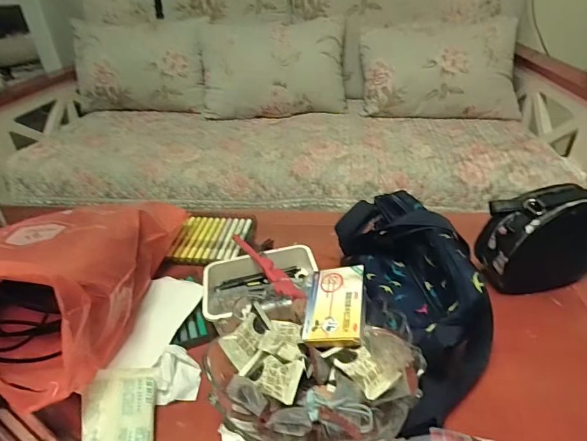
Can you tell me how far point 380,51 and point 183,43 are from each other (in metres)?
0.766

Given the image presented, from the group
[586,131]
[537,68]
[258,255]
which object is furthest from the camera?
[537,68]

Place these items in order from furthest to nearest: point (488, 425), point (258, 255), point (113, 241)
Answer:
point (258, 255), point (113, 241), point (488, 425)

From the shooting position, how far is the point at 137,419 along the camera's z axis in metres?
0.423

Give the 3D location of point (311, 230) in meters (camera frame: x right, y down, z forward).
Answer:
(0.052, 0.030, 1.143)

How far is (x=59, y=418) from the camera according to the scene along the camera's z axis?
1.407ft

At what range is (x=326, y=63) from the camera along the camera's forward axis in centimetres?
145.6

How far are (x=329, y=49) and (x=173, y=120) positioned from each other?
665mm

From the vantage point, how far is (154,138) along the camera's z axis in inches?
52.55

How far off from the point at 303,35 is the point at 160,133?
647 millimetres

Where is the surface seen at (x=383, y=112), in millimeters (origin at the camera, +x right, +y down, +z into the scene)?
(331, -400, 1425)

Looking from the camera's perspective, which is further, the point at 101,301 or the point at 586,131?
the point at 586,131

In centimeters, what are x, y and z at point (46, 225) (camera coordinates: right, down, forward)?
(-34.7, 0.8, 54.2)

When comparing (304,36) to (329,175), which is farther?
(304,36)

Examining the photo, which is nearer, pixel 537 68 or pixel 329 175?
pixel 329 175

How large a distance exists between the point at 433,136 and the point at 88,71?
1.328m

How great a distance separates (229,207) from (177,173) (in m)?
0.186

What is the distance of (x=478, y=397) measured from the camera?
18.31 inches

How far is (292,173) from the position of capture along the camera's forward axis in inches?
44.58

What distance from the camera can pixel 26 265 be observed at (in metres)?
0.359

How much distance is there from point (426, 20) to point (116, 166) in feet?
4.191

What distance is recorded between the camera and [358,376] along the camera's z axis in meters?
0.386

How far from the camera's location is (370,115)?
1449 mm
